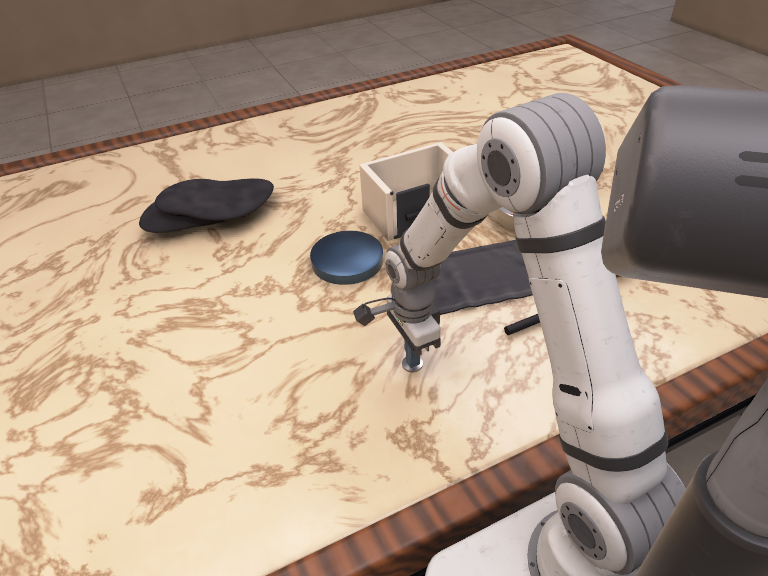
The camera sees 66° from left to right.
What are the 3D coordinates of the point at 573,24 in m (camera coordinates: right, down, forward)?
(1.486, -2.067, 4.615)

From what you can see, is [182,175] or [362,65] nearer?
[182,175]

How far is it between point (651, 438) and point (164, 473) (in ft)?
2.348

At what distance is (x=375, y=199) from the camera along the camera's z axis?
52.73 inches

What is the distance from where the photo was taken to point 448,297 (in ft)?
3.936

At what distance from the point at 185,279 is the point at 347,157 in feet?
1.990

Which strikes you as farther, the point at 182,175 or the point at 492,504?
the point at 182,175

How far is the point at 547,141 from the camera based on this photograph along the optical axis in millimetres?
511

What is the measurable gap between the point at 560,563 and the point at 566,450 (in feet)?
0.515

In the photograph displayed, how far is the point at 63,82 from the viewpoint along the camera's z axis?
4.117m

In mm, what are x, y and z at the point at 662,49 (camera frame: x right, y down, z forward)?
(1970, -1687, 4162)

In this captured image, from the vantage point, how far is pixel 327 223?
1.417 m

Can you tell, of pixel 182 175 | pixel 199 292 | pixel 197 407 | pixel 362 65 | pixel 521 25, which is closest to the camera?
pixel 197 407

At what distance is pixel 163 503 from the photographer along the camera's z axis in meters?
0.888

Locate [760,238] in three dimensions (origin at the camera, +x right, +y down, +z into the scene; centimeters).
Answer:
(12.5, -1.6, 19.5)

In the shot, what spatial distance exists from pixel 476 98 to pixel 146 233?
3.648ft

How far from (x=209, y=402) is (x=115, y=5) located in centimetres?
407.7

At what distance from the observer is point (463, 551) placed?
788 mm

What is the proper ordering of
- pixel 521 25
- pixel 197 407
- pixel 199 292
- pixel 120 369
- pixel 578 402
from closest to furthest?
1. pixel 578 402
2. pixel 197 407
3. pixel 120 369
4. pixel 199 292
5. pixel 521 25

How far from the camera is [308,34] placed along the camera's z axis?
15.320 ft

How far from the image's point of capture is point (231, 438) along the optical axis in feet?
3.184

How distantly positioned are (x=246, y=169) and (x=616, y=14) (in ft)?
14.089

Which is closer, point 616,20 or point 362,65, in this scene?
point 362,65
